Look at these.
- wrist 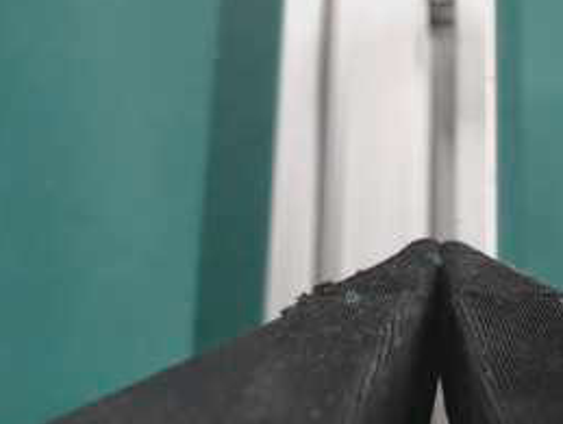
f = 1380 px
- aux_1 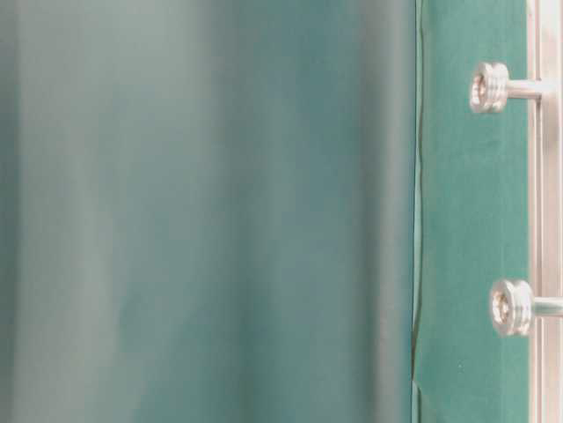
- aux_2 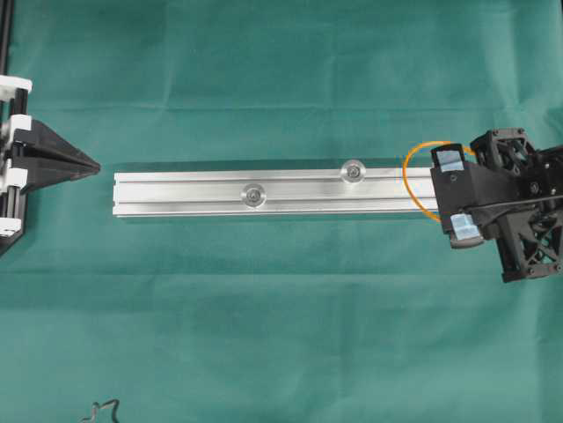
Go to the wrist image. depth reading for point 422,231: 37 centimeters
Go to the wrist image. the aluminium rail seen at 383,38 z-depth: 40 centimeters
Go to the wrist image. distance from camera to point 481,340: 9 centimeters
